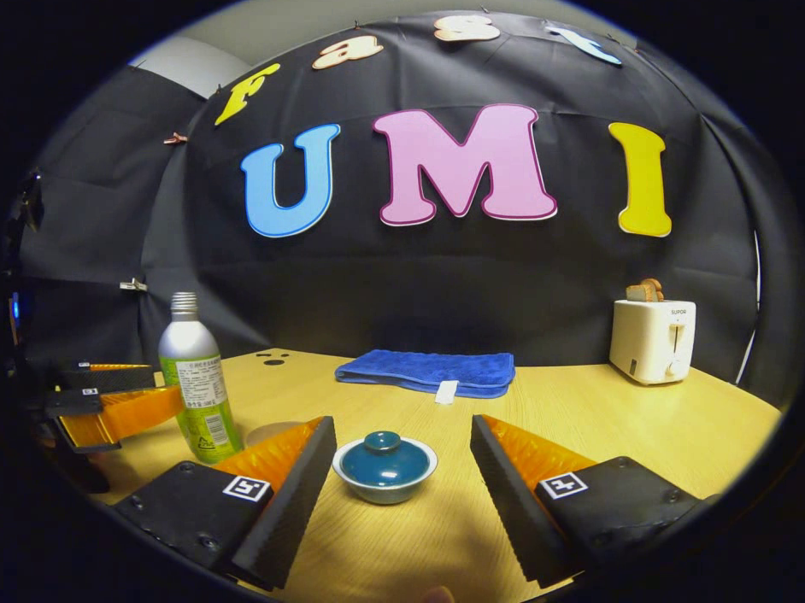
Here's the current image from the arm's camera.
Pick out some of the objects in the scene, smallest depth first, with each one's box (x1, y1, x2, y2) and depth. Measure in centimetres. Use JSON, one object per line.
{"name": "teal lidded bowl", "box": [332, 430, 438, 505], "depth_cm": 15.2}
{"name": "green bottle", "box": [158, 292, 243, 464], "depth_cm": 16.6}
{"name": "pink letter M", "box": [373, 104, 557, 225], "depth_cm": 42.3}
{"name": "blue towel", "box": [336, 349, 514, 398], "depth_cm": 42.9}
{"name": "blue letter U", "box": [241, 124, 340, 238], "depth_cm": 61.3}

